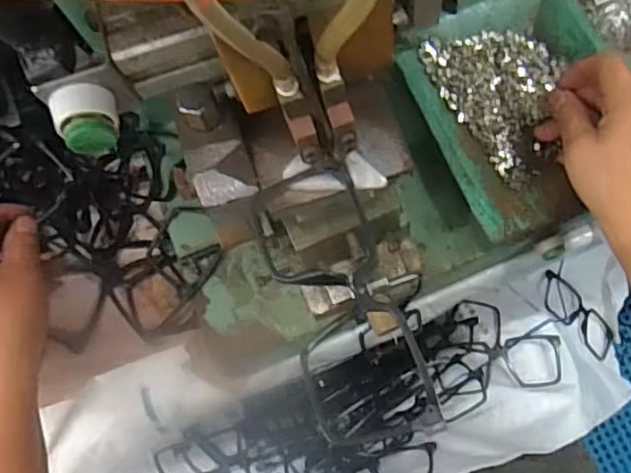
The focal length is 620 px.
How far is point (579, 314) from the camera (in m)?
0.770
